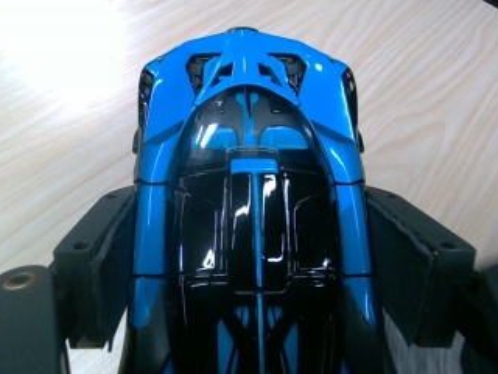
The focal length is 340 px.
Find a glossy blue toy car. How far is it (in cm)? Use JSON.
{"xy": [252, 270], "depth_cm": 7.6}
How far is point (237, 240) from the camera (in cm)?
7.8
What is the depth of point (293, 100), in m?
0.089
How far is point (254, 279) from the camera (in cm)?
7.6
